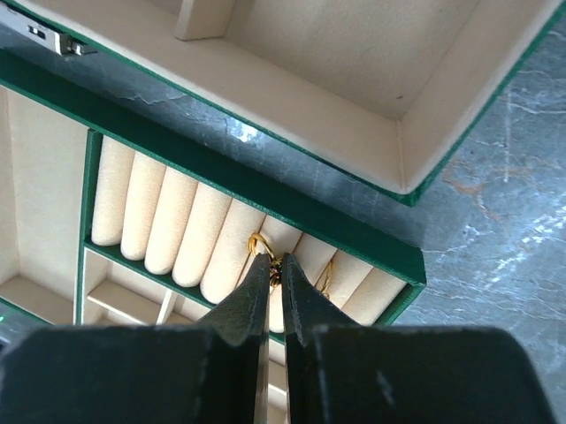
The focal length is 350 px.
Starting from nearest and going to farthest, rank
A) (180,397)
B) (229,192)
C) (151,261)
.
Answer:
(180,397)
(229,192)
(151,261)

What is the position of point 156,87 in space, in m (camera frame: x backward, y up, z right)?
(-0.148, 0.054, -0.054)

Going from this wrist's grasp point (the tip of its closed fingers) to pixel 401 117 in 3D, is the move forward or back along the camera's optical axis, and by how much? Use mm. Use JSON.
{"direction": "back", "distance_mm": 26}

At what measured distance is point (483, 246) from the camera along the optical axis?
144 mm

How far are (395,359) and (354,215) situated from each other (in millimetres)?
123

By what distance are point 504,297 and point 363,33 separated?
0.127 m

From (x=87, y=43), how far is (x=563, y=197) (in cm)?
16.5

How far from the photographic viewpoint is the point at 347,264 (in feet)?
0.491

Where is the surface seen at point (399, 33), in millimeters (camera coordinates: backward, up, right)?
(-111, 58, 38)

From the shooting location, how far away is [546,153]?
0.121 metres

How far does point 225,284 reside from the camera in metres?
0.172

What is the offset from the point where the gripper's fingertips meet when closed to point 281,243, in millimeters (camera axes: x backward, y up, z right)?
(-1, 8, 2)

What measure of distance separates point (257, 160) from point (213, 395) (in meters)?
0.122

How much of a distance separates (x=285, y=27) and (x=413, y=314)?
14.0 centimetres

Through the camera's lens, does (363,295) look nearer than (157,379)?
No

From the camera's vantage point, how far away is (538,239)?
0.448 feet

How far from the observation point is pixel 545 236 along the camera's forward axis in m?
0.135

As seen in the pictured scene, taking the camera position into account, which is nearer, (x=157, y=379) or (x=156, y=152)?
(x=157, y=379)

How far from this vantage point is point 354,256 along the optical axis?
0.480 feet

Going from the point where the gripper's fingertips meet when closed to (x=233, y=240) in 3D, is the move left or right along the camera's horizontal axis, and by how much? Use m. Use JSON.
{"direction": "left", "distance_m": 0.020}

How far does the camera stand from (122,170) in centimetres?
15.8

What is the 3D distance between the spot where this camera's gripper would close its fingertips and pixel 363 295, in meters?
0.042

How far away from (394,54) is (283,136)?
6.3cm

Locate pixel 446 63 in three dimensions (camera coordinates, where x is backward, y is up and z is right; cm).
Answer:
(-10.2, 4.5, 4.9)

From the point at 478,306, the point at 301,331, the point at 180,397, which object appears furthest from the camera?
the point at 478,306

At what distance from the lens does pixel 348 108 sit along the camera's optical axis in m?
0.115

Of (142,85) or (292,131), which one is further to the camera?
(142,85)
